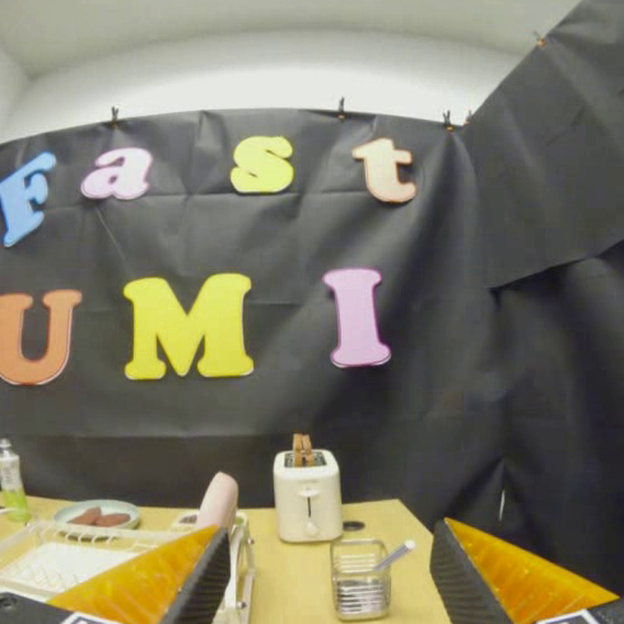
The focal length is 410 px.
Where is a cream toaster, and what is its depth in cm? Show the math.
Location: (306, 483)
Edges: (275, 498), (340, 494)
Span in pixels = √((340 - 275)² + (498 - 494)²) = 65 px
True span ≈ 11.8 cm
Distance = focal length × true span / span in pixels = 410 × 11.8 / 65 = 74.4 cm
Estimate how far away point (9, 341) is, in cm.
90.1
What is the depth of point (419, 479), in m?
1.079
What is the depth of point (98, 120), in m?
0.983
